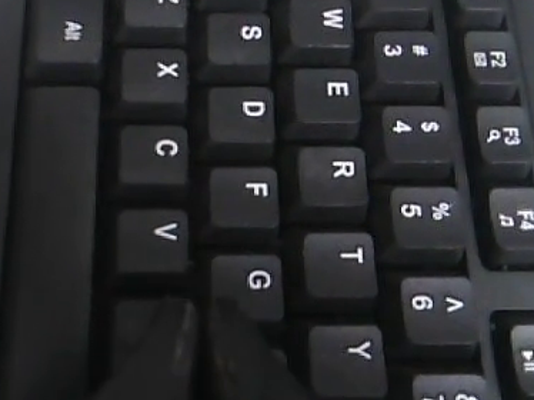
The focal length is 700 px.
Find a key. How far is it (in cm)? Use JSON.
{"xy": [67, 22], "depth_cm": 16.0}
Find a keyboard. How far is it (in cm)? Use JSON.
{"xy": [276, 96], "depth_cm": 15.8}
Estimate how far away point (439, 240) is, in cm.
14.5
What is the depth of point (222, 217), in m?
0.14
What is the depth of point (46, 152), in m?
0.15
